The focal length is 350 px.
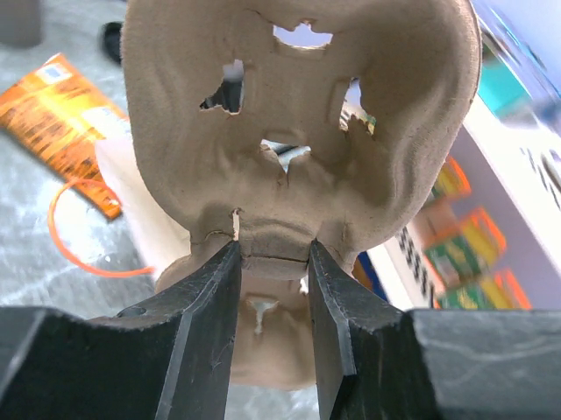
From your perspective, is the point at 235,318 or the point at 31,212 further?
the point at 31,212

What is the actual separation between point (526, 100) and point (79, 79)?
2.213 ft

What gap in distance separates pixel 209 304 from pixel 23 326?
0.190ft

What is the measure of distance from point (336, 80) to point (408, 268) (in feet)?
1.44

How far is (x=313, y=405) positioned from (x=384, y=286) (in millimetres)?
255

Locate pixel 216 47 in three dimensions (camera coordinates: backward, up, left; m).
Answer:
(-0.111, 0.052, 0.023)

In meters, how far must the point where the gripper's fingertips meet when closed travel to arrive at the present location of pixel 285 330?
0.04

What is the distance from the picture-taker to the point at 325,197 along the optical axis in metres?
0.14

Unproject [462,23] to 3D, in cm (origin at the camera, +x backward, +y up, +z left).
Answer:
(-8.6, 4.7, -4.4)

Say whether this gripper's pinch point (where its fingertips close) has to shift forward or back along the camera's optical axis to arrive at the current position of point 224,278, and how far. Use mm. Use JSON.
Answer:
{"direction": "back", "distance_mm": 40}

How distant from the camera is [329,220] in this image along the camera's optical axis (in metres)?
0.14

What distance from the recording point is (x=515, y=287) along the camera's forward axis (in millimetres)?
505

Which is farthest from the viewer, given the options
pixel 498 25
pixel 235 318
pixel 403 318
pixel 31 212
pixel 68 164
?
pixel 68 164

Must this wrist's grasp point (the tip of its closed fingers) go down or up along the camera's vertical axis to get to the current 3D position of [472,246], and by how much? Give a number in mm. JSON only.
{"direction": "down", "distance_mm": 37}

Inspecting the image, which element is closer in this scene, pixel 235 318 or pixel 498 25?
pixel 235 318

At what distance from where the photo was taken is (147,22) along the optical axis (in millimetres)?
92

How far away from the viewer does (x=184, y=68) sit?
4.16 inches

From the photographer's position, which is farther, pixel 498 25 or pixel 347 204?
pixel 498 25

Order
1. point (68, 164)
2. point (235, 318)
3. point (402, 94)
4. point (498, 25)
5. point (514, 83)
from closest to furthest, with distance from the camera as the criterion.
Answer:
point (402, 94) → point (235, 318) → point (514, 83) → point (498, 25) → point (68, 164)

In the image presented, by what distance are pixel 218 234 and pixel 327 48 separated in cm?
8.0

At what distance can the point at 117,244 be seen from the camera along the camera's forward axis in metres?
0.53

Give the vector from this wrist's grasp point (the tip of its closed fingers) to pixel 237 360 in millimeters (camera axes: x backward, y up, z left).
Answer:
(-13, -54, 18)

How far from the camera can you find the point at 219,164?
138 millimetres

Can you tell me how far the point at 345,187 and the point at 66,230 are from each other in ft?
1.67

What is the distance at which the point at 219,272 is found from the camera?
10.7 centimetres

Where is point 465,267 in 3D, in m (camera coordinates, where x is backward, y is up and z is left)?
(-0.501, -0.087, -0.262)

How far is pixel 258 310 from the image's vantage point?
0.543 feet
